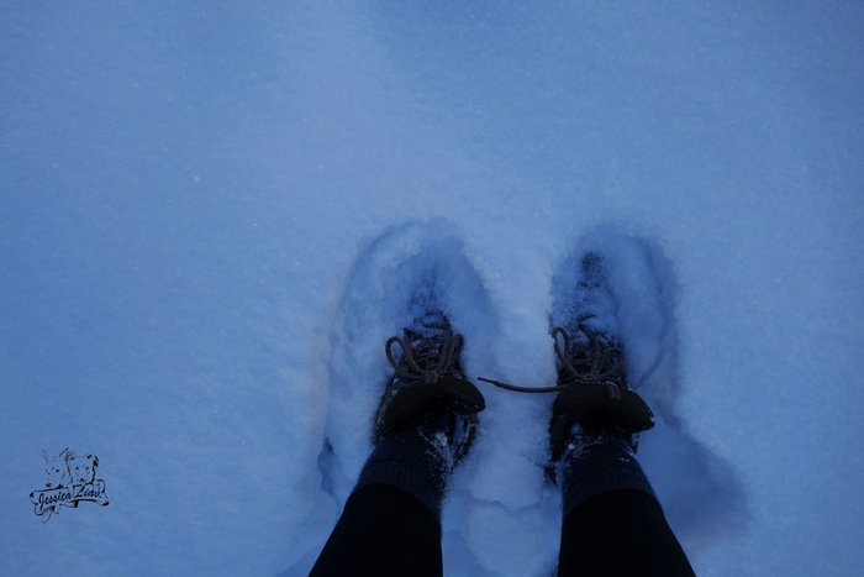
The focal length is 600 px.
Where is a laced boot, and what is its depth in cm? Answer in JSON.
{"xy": [594, 376], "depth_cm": 69.6}
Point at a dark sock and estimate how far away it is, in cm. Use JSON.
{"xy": [599, 468], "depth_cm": 58.9}
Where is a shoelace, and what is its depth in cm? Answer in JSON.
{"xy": [580, 358], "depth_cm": 72.6}
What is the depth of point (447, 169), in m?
0.693
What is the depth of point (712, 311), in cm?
68.8
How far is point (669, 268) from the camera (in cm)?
69.5
